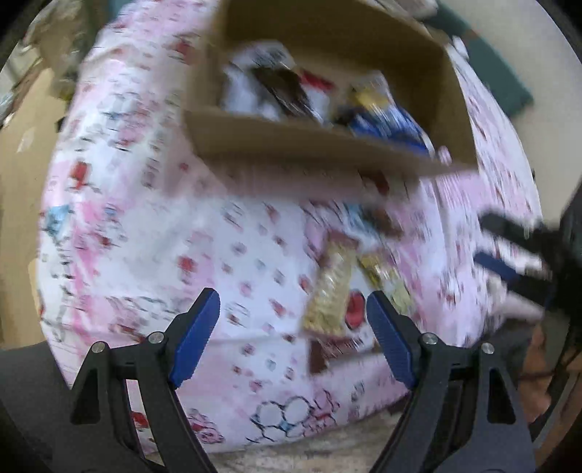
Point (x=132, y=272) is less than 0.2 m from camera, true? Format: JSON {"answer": true}
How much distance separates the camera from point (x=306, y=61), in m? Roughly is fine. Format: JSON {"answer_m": 0.22}
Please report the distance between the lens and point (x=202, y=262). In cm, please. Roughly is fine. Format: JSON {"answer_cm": 17}
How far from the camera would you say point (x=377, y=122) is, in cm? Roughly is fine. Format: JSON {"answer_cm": 16}
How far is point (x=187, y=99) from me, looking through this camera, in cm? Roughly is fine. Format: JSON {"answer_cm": 10}
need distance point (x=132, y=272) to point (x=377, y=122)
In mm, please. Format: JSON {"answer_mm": 237}
